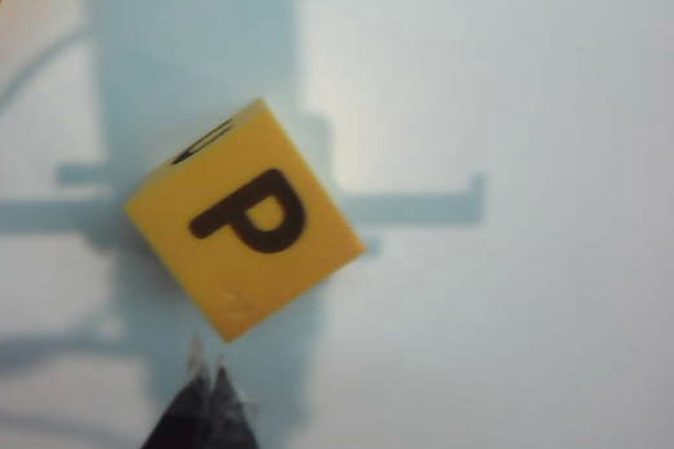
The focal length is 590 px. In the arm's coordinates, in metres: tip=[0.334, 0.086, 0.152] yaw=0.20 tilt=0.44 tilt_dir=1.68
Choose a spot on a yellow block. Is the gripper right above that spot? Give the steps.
Yellow block: pixel (237, 213)
Going straight down, the gripper lands at: (227, 253)
Offset right in the picture ≈ 0.002 m
Offset up in the picture ≈ 0.012 m
Picture right, in the arm's axes = (cos(yaw), sin(yaw)) = (cos(0.20), sin(0.20)) = (0.980, 0.199)
Picture up, in the arm's axes = (-sin(yaw), cos(yaw)) = (-0.199, 0.980)
Move = offset right × picture right + offset up × picture up = 0.002 × (0.980, 0.199) + 0.012 × (-0.199, 0.980) = (0.000, 0.012) m
New position = tip + move = (0.334, 0.086) + (0.000, 0.012) = (0.334, 0.098) m
Distance to move = √(0.000² + 0.012²) = 0.012 m
Lined up (within 0.02 m)? 0.012 < 0.02, so yes
